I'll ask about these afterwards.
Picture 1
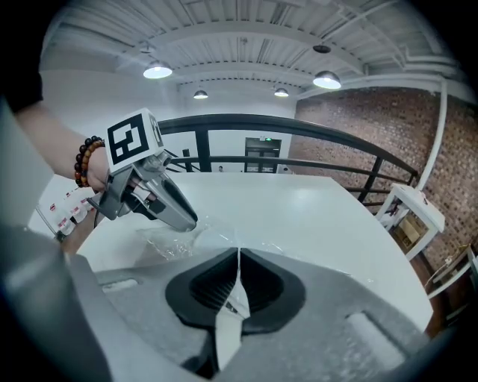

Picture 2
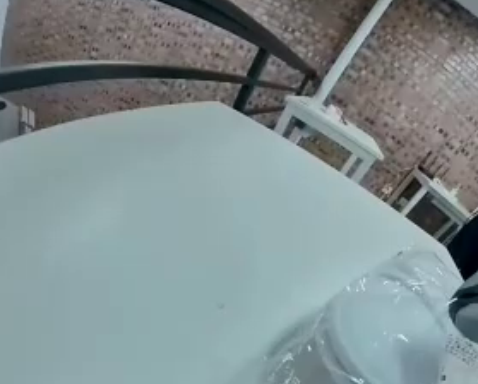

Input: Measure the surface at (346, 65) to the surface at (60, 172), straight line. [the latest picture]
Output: 271cm
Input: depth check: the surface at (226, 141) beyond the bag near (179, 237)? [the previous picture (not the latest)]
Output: yes
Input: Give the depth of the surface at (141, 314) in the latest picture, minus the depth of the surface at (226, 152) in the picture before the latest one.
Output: -530cm
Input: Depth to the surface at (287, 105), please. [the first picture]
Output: 430cm
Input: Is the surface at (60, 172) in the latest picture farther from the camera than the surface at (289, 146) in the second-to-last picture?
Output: no
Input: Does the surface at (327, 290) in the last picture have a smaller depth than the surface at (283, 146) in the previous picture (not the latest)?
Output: yes
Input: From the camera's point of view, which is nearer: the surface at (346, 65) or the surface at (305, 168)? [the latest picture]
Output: the surface at (305, 168)
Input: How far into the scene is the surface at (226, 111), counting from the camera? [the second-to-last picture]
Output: 445cm
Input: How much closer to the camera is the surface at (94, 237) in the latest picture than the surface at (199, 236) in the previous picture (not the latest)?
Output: 3cm
